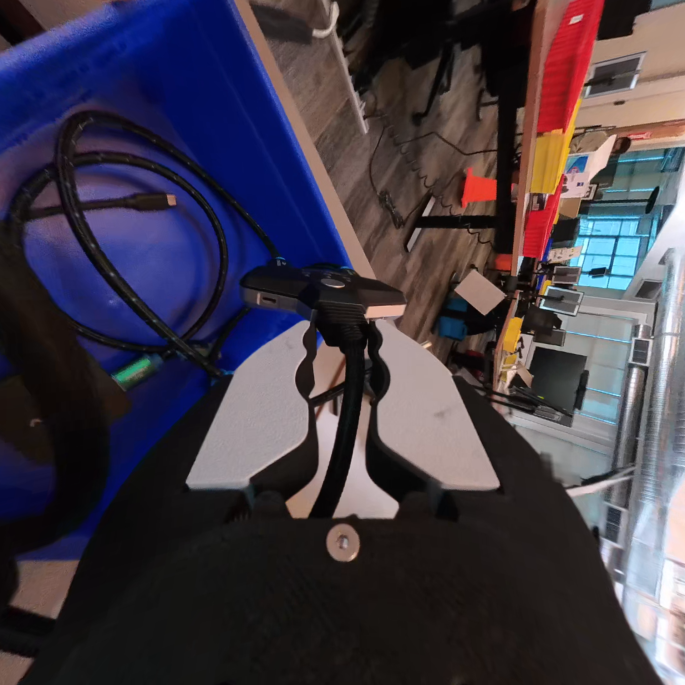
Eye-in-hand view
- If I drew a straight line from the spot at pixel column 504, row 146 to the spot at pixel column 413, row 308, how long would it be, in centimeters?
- Somewhere around 144.0 cm.
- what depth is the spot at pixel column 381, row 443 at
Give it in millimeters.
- Close to 72 mm.
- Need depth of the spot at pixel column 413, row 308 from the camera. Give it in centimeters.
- I'd estimate 261.1 cm.
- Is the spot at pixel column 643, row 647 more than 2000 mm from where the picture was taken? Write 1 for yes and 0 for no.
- 1
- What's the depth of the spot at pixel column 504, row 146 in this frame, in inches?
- 50.9 in.
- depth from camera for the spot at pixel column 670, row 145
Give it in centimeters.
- 476.1 cm from the camera.
